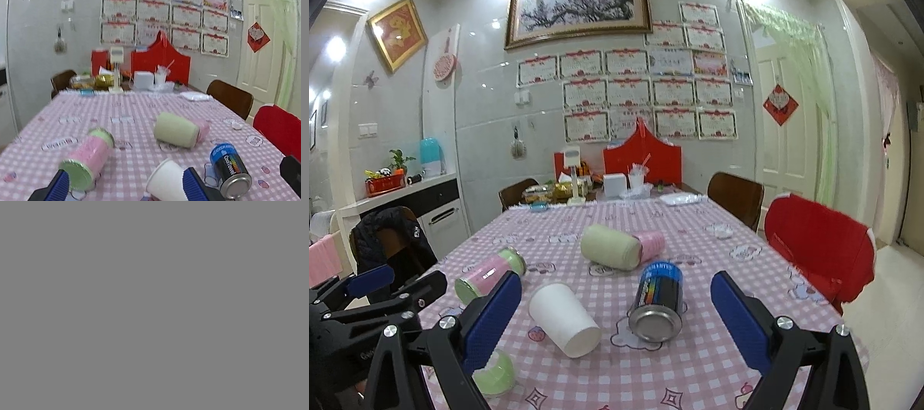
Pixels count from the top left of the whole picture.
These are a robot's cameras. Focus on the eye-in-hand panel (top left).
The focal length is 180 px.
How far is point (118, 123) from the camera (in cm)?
56.9
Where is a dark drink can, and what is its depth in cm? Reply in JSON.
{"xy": [230, 171], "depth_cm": 26.7}
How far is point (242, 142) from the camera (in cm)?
47.0
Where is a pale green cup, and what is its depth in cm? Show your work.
Location: (176, 133)
Edge pixels: (155, 124), (197, 136)
Size in pixels = √((197 − 155)² + (136 − 124)²) = 44 px
Physical size ≈ 10.8 cm
Distance = focal length × physical size / size in pixels = 180 × 10.8 / 44 = 44.2 cm
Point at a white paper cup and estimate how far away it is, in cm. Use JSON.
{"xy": [169, 191], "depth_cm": 25.2}
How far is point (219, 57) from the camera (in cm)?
131.6
